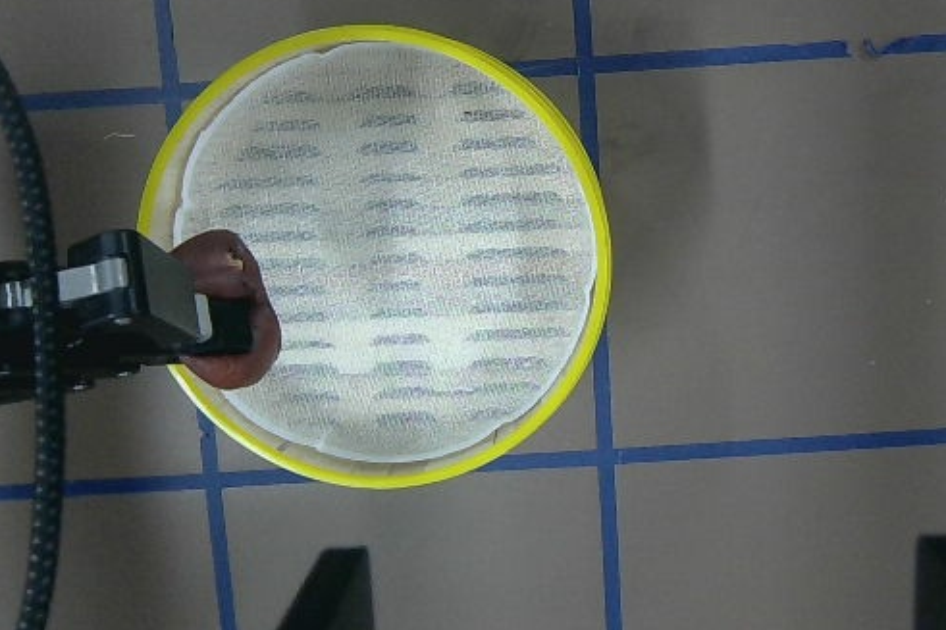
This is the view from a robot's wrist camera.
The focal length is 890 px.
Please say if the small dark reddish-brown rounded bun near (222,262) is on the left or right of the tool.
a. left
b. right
a
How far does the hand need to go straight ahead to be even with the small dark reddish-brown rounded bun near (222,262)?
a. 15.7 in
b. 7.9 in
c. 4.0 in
b
